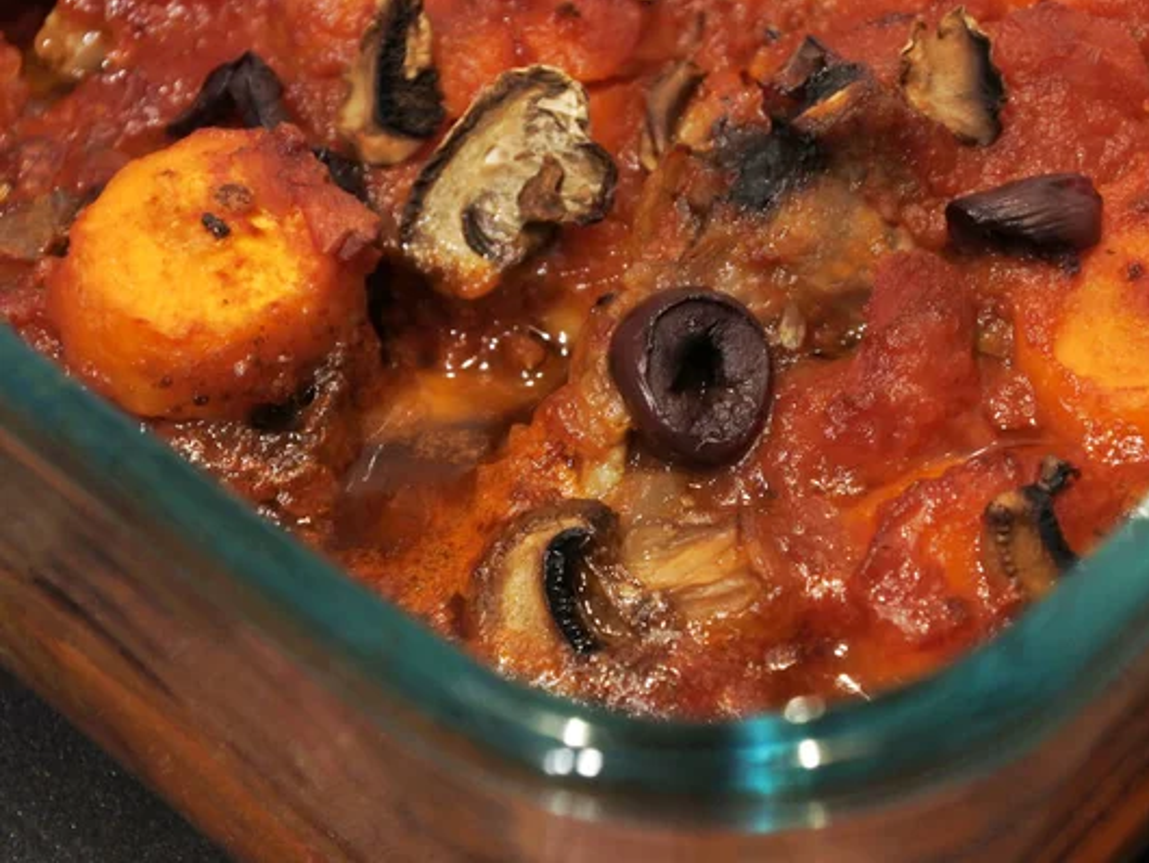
camera range to the sliced mushroom at (506, 181) (m) = 0.264
line length the potato chunk at (211, 278) to the black olive slice at (692, 376) (m) = 0.053
the sliced mushroom at (506, 181) / the spot at pixel (766, 22) distance (m) = 0.043
distance camera to the spot at pixel (766, 22) (m) = 0.285
depth reading for the black olive slice at (692, 376) (m) = 0.249
